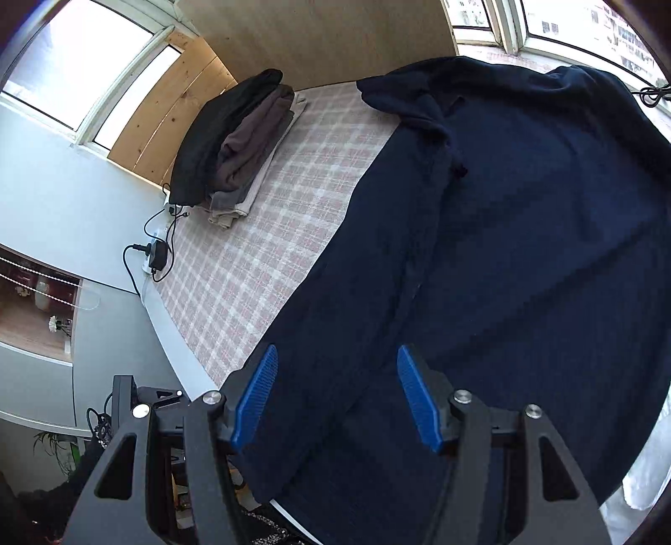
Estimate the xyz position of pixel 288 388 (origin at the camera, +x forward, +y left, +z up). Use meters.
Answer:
(0.258, 0.052, -0.115)

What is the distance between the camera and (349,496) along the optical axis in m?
0.198

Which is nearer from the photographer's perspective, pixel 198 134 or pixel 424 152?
pixel 424 152

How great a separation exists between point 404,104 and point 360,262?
0.708ft

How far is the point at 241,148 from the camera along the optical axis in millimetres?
325

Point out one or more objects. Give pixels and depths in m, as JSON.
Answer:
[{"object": "navy shirt", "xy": [524, 252], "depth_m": 0.188}, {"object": "black plug adapter", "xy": [159, 256], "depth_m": 0.511}]

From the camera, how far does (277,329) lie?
291 millimetres

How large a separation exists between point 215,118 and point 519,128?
43.7cm

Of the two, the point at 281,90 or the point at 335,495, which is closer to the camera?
the point at 335,495

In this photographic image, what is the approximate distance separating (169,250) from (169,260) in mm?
34

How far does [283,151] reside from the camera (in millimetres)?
396

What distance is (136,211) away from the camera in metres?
0.510

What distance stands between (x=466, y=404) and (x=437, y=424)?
12 mm

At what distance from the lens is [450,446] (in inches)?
2.41

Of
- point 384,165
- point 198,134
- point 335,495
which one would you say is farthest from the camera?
point 198,134

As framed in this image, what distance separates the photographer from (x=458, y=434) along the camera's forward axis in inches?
2.42

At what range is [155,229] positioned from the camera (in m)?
0.563

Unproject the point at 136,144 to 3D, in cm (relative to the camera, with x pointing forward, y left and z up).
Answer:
(42.4, 49.3, 33.9)
